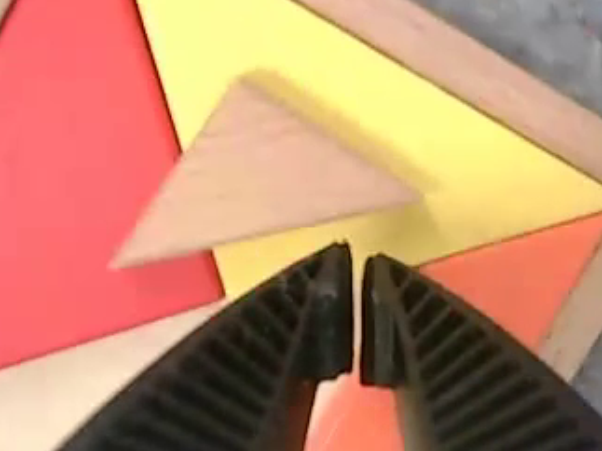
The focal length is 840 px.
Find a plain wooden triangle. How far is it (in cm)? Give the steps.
Position in the image: (265, 183)
Opposite edges: (234, 83), (267, 233)
Apparent span = √((267 - 234)² + (233 - 83)²) = 154 px
Physical span ≈ 2.5 cm
Distance = focal length × physical span / apparent span = 840 × 2.5 / 154 = 13.6 cm
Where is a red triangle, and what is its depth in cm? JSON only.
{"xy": [15, 232], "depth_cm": 13.5}
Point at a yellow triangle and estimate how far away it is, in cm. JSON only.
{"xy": [369, 103], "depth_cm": 14.2}
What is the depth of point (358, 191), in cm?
14.1
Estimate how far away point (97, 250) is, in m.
0.137
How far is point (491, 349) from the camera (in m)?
0.105
